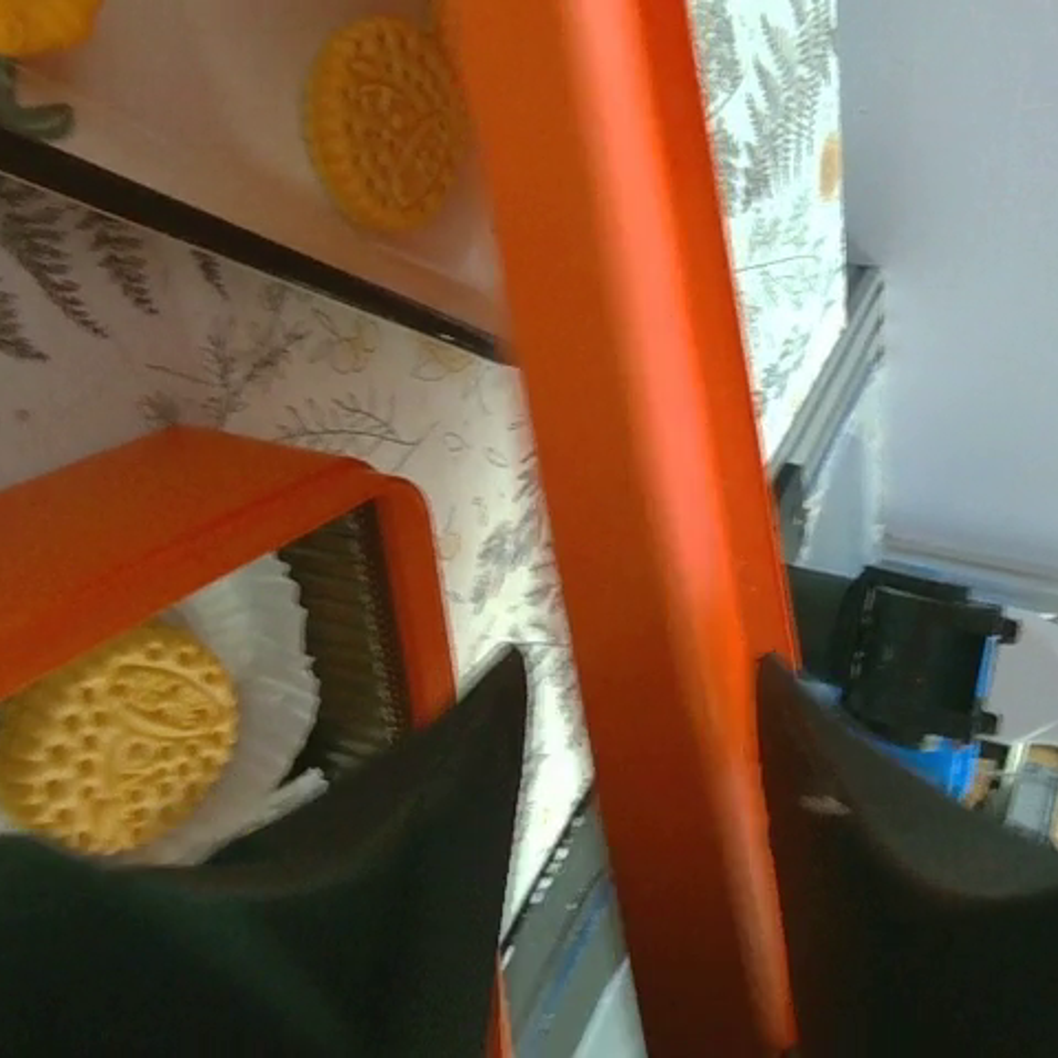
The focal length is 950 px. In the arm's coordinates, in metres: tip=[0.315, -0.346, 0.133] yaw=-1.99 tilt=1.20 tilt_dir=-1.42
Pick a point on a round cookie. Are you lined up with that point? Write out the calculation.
Round cookie: pixel (117, 737)
Going straight down, the gripper lands at: (121, 545)
Error right in the picture ≈ -0.017 m
Error up in the picture ≈ -0.034 m
Picture right, in the arm's axes = (cos(yaw), sin(yaw)) = (cos(-1.99), sin(-1.99)) = (-0.407, -0.913)
Picture up, in the arm's axes = (-sin(yaw), cos(yaw)) = (0.913, -0.407)
Move = error right * picture right + error up * picture up = -0.017 * (-0.407, -0.913) + (-0.034) * (0.913, -0.407) = (-0.024, 0.029) m
New position = tip + move = (0.315, -0.346) + (-0.024, 0.029) = (0.291, -0.317) m
Length of the move = sqrt((-0.024)^2 + 0.029^2) = 0.038 m
Lined up (within 0.02 m)? 0.038 >= 0.02, so no
